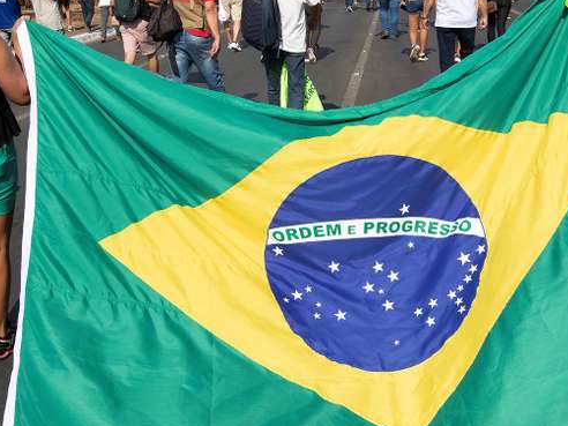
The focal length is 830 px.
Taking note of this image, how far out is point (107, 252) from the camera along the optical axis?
3.01 m

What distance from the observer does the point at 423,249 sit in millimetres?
3071

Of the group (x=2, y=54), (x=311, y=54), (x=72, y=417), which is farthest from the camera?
(x=311, y=54)

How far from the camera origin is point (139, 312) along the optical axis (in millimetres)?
2973

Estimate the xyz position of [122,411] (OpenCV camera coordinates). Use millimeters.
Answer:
(-519, 644, 2784)

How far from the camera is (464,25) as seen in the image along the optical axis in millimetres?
9473

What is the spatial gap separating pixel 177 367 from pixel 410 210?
1.01 metres

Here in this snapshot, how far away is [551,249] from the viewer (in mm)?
3004

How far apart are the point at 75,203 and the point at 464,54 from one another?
823cm

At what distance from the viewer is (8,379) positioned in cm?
397

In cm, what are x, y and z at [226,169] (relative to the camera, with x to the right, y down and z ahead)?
(-21, -17, 312)

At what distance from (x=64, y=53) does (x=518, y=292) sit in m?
1.94

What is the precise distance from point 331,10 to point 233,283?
962 inches

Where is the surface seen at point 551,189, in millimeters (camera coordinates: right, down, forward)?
(1018, -87, 3080)

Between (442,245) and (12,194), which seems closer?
(442,245)

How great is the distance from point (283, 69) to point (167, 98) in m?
4.54

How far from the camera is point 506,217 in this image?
3057 millimetres

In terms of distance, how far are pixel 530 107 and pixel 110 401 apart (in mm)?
1884

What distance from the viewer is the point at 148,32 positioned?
8.80 m

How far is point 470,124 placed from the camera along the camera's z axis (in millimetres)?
3157

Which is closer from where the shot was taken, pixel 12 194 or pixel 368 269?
pixel 368 269

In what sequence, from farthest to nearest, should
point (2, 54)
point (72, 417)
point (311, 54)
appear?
1. point (311, 54)
2. point (2, 54)
3. point (72, 417)

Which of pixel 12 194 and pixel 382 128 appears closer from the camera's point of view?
pixel 382 128
